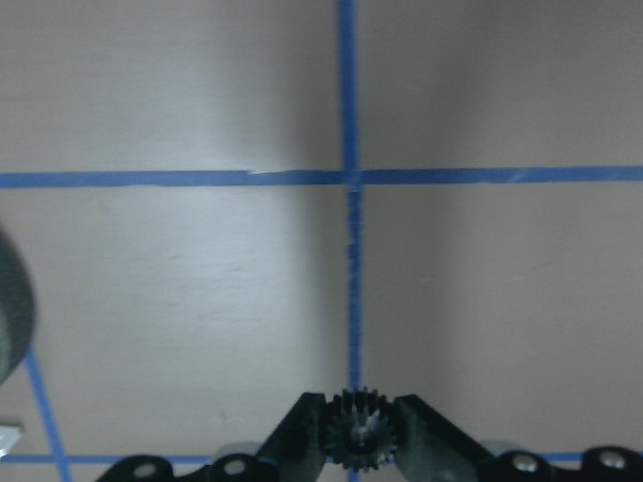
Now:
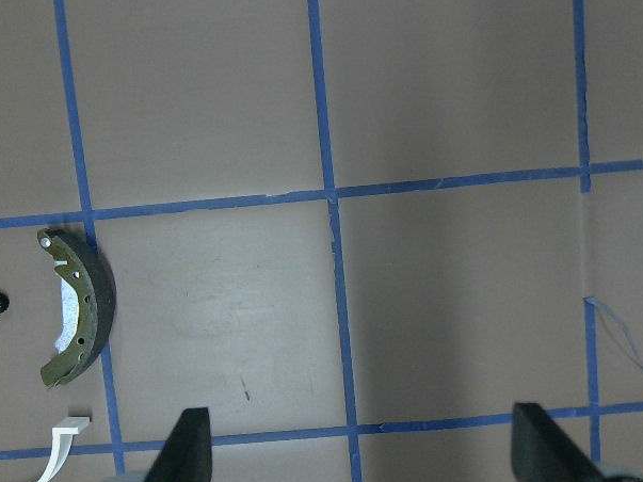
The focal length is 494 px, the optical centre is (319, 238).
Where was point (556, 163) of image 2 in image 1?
out of view
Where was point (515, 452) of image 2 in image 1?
on the gripper
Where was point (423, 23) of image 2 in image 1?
out of view
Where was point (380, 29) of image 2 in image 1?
out of view
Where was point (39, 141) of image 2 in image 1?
out of view
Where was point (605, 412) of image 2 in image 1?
out of view
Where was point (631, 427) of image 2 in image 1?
out of view
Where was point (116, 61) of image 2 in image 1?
out of view
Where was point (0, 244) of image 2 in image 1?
out of view
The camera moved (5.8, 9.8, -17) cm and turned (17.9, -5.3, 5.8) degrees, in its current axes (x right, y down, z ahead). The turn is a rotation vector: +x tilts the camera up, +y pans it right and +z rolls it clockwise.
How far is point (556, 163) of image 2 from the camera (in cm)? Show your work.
Same point in image 1: out of view, so can't triangulate
Depth by eye ≈ 47.0 cm
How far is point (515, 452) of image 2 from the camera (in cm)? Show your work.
Same point in image 1: it moves with the camera, so can't triangulate
Depth by eye ≈ 14.2 cm
